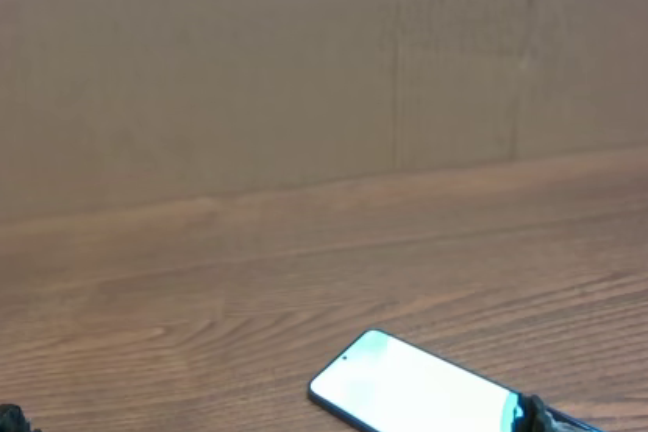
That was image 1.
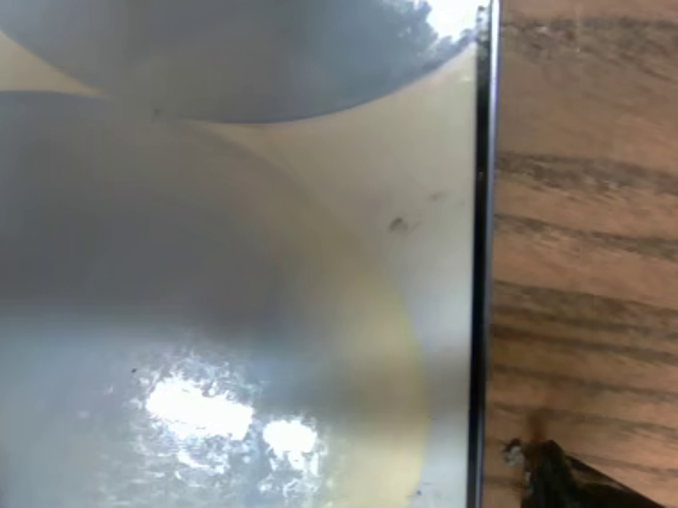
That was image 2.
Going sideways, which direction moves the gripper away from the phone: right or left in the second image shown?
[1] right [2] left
[1] right
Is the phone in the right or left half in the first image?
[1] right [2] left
[1] right
